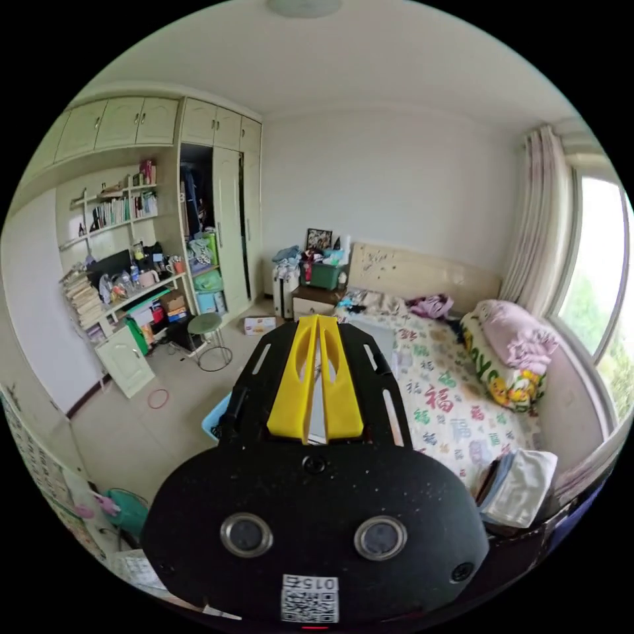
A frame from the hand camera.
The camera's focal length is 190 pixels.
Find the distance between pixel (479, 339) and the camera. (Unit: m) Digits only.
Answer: 1.41
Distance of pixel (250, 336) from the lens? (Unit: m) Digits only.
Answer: 2.57
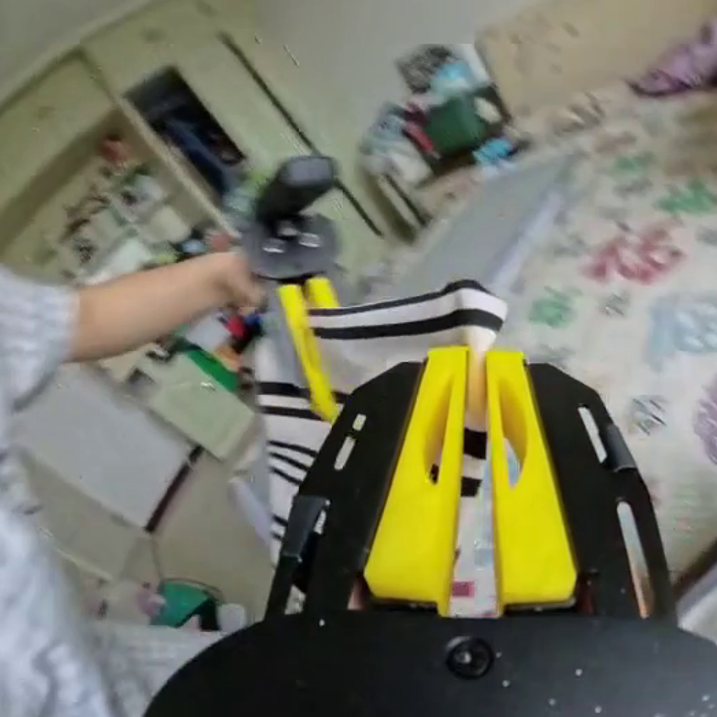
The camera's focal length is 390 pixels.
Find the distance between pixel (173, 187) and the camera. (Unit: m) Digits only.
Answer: 3.03
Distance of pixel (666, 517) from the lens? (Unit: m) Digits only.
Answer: 0.36
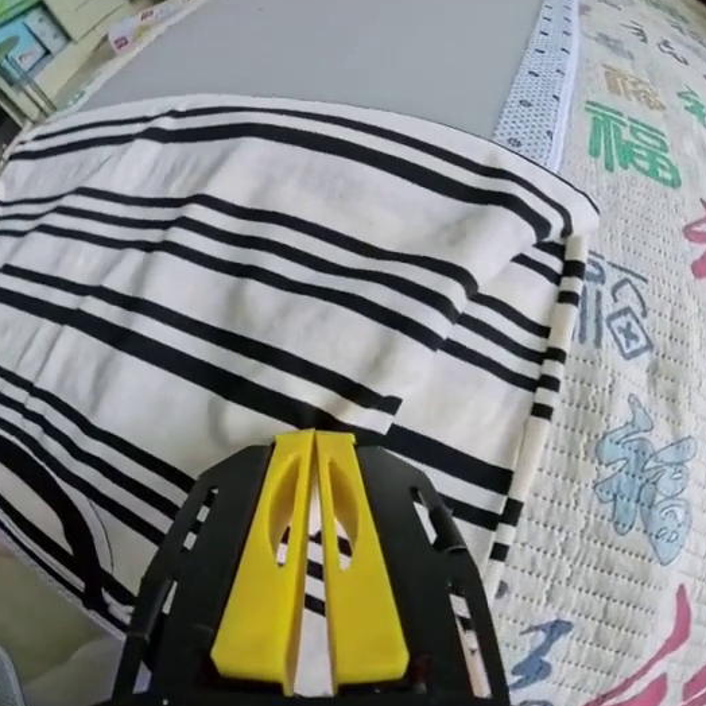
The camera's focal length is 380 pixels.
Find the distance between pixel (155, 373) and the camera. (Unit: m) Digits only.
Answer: 0.22
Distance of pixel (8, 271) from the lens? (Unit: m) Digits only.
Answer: 0.28
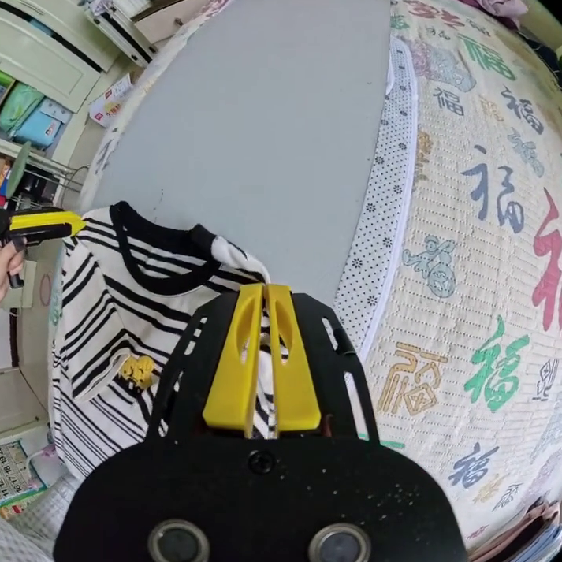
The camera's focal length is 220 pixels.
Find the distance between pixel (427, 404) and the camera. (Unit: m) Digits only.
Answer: 0.27
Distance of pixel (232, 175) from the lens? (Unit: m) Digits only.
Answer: 0.33
